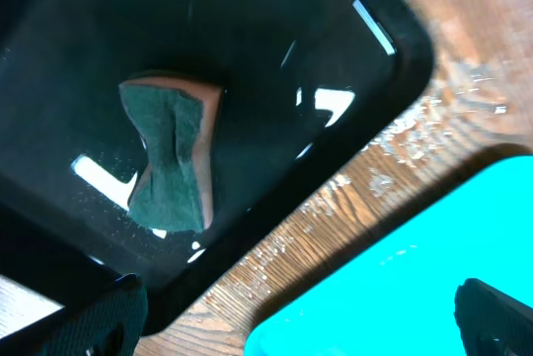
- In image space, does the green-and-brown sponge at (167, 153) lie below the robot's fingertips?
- no
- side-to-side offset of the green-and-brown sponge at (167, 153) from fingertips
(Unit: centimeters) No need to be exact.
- left by 8 cm
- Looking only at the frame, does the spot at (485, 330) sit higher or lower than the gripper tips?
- lower
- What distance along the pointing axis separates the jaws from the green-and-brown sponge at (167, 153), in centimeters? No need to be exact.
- 10 cm
